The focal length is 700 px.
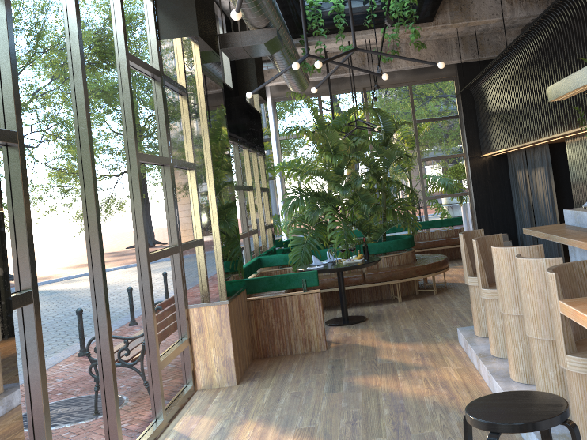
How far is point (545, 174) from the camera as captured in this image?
11197 millimetres

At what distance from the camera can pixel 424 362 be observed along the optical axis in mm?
6515

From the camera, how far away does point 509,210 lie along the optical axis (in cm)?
1421

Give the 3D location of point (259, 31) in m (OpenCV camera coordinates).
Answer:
(-0.38, -2.03, 7.47)

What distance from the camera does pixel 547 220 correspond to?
11543mm

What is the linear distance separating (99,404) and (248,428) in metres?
1.24

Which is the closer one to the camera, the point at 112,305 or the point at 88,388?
the point at 88,388

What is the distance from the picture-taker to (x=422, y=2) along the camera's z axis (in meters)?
9.10

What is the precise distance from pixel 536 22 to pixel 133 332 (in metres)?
6.19

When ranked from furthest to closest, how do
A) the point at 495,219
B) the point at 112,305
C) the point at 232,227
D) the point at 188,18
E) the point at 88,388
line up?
1. the point at 495,219
2. the point at 232,227
3. the point at 188,18
4. the point at 112,305
5. the point at 88,388

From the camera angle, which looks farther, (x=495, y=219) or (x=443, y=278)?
(x=495, y=219)

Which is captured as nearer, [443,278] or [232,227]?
[232,227]

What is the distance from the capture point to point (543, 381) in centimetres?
421

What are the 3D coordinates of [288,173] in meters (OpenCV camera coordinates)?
(-0.08, -0.77, 11.56)

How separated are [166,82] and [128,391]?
9.48ft

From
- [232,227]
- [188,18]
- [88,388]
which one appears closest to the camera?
[88,388]

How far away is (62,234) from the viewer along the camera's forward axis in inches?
168

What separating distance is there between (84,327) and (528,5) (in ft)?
27.5

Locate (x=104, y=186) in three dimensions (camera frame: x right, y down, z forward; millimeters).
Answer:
(-1314, -239, 5037)

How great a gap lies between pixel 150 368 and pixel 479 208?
10.00 metres

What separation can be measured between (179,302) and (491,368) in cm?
284

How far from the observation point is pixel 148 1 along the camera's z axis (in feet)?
21.5

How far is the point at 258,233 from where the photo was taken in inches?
419
